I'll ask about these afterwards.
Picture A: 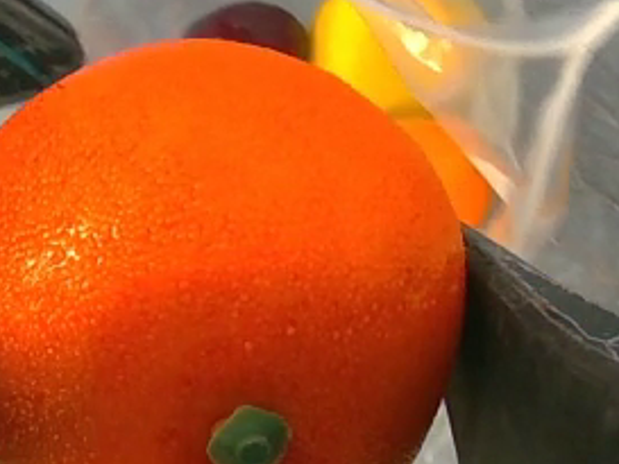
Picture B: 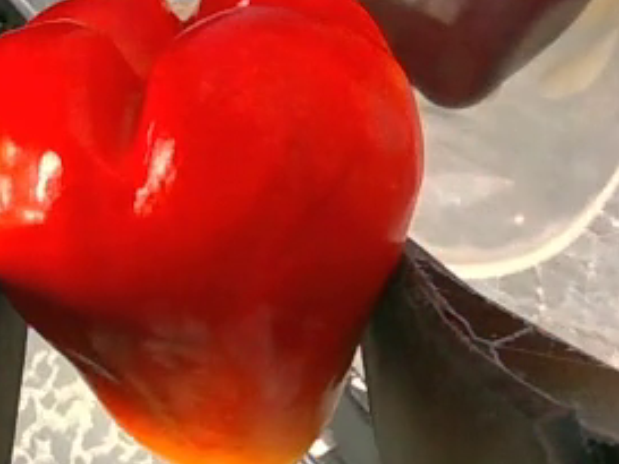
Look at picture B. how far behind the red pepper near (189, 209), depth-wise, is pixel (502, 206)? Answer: Estimated 11.9 inches.
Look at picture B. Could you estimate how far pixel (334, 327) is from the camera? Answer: 5.0 inches, roughly.
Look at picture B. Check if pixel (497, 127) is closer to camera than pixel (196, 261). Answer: no
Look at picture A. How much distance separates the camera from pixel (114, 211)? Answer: Depth: 4.1 inches.
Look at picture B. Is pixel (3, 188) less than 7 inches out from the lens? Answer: yes
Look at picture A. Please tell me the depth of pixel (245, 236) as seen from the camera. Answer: I'd estimate 4.2 inches.
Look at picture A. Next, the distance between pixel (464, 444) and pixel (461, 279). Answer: Around 1.0 inches, point to point.
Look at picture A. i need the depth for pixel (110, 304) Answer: Depth: 4.0 inches.
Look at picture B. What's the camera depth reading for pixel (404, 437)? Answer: Approximately 4.7 inches.
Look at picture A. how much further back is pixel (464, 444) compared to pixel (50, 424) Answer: 1.1 inches behind.
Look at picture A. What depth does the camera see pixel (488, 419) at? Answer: Close to 4.8 inches.
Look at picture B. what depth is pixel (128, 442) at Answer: Maybe 23.2 inches.
